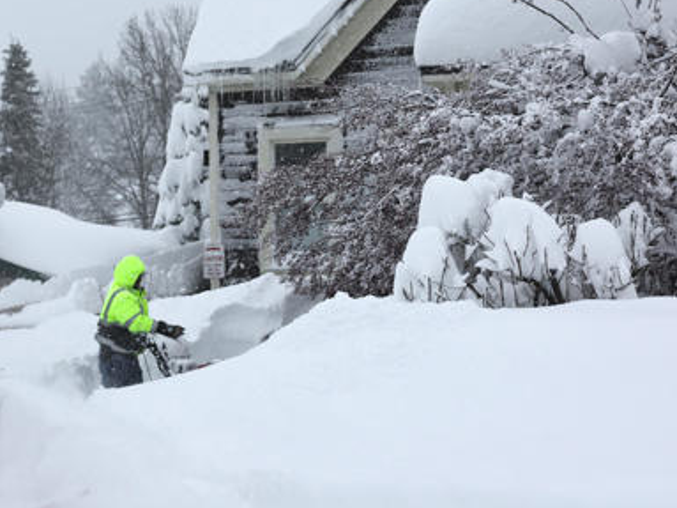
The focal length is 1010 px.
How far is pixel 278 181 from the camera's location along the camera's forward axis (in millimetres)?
10542

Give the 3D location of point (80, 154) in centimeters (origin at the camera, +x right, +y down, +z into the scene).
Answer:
(-1334, -515, 5144)

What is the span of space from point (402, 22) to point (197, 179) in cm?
806

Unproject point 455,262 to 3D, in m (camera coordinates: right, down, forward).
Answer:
(0.78, 0.06, 6.99)

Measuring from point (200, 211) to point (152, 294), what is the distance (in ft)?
15.7

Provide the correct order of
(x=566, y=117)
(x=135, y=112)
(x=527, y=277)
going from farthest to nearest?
(x=135, y=112)
(x=566, y=117)
(x=527, y=277)

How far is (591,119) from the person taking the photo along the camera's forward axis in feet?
24.8

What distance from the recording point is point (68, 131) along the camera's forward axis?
5312 cm

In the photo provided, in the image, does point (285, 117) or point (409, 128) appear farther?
point (285, 117)

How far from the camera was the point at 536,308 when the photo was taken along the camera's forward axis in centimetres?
588

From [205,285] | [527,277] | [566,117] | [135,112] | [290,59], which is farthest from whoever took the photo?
[135,112]

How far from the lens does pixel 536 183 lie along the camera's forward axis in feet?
26.5

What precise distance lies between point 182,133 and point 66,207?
2962 centimetres

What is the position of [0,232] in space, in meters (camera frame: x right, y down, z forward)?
(-8.39, -0.54, 24.46)

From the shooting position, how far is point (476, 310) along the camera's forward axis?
5738 millimetres

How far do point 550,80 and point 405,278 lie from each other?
2.69m

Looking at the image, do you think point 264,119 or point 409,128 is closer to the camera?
point 409,128

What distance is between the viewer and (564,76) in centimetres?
851

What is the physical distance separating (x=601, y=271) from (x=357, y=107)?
417 centimetres

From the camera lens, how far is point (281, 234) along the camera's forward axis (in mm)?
10608

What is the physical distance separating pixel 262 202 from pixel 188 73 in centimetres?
360

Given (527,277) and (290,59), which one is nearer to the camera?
(527,277)

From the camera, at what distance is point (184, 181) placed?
20.9 metres
